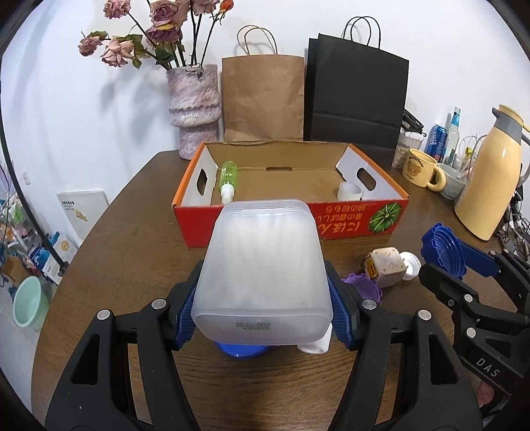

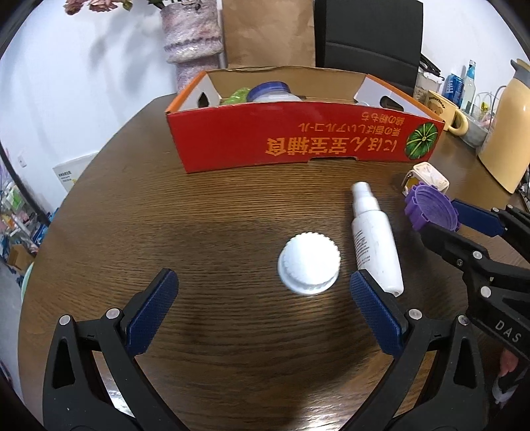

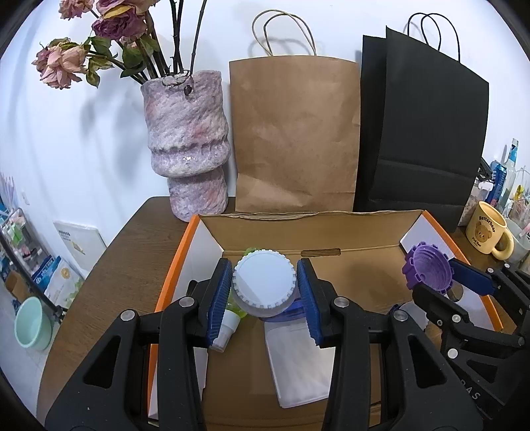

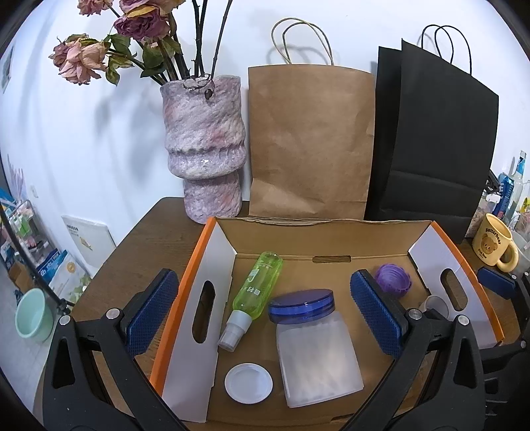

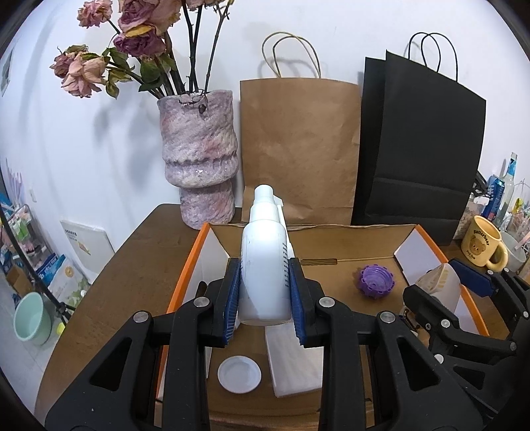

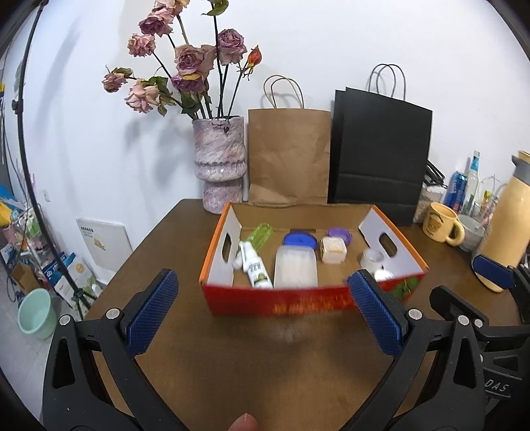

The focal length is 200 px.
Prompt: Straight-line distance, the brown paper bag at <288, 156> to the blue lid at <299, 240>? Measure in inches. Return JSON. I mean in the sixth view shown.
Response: {"value_in": 8.0}

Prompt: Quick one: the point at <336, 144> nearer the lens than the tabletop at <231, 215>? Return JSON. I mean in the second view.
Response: {"value": false}

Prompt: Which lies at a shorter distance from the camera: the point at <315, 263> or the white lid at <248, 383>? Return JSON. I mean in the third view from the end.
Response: {"value": "white lid at <248, 383>"}

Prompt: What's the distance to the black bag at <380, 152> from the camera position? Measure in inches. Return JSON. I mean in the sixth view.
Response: {"value_in": 15.7}

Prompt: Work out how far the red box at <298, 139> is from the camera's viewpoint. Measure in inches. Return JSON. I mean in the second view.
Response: {"value_in": 7.2}

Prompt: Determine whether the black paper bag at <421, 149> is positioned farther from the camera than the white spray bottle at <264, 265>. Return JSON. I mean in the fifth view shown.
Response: {"value": true}

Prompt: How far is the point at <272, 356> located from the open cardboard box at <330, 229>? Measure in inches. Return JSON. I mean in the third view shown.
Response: {"value_in": 6.7}

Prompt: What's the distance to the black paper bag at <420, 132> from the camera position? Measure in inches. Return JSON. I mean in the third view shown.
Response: {"value_in": 8.4}

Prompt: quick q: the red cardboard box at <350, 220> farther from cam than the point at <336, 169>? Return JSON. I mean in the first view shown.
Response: {"value": false}

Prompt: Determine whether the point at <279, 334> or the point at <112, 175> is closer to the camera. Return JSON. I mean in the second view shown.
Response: {"value": "point at <279, 334>"}

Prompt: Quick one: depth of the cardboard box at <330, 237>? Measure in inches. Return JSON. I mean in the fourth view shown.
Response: {"value_in": 10.0}

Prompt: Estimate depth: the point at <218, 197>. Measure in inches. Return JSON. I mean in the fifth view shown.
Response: {"value_in": 13.5}

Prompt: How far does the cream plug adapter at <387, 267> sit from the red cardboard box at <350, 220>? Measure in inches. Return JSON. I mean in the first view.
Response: {"value_in": 3.2}

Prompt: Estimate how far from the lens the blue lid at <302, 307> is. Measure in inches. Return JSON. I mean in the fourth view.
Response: {"value_in": 6.0}

